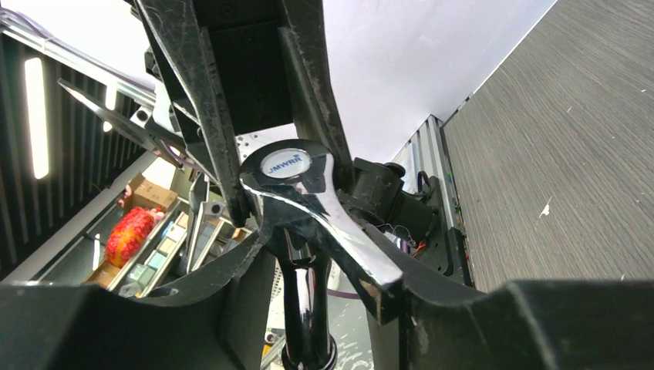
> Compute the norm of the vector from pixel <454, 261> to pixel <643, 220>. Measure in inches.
I get 7.5 in.
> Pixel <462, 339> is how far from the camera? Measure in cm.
Approximately 4.8 cm.
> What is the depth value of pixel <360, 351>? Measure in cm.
Close to 50.7 cm.
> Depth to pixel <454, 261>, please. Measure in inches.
Close to 15.8 in.
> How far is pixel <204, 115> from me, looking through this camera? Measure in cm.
Its depth is about 10.6 cm.
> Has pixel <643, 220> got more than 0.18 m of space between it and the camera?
Yes.
